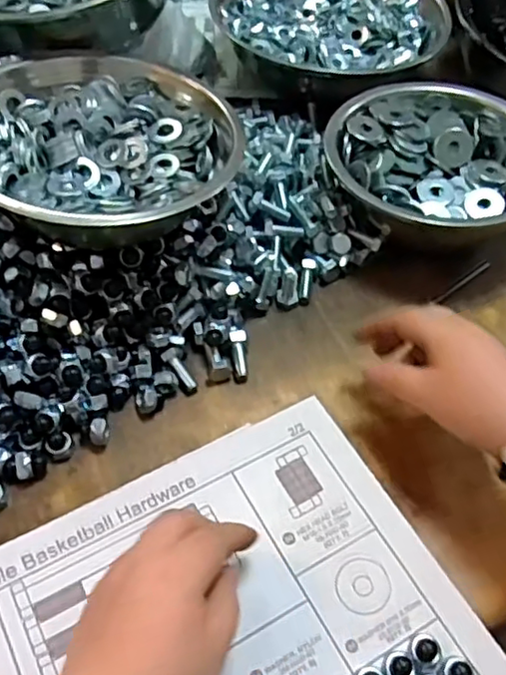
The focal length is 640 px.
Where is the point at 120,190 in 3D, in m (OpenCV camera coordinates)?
(-0.089, -0.098, 0.434)

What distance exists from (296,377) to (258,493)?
3.62 inches

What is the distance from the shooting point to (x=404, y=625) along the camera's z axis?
34.0 centimetres

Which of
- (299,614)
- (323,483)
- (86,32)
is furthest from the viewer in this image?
(86,32)

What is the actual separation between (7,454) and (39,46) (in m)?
0.310

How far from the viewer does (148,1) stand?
51.8cm

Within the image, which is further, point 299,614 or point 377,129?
point 377,129

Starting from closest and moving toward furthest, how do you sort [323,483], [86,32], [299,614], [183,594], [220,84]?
[183,594]
[299,614]
[323,483]
[86,32]
[220,84]

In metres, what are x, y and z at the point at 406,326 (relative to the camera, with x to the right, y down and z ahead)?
(0.091, -0.006, 0.378)

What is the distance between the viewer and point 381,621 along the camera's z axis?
34.2cm

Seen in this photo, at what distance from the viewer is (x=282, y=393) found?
1.415ft

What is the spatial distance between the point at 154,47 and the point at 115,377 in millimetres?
317

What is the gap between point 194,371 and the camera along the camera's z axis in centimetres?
44.2

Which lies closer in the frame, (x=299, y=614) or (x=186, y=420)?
(x=299, y=614)

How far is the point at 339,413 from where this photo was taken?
1.406 feet

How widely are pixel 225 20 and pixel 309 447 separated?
0.432 m

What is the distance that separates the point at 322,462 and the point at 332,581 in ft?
0.238

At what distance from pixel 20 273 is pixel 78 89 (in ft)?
0.493

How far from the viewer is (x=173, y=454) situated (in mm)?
404

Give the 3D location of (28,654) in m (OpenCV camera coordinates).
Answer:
(-0.115, 0.163, 0.324)

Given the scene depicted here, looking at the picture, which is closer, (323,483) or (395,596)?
(395,596)

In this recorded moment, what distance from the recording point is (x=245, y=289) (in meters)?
0.458

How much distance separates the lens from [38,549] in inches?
14.02
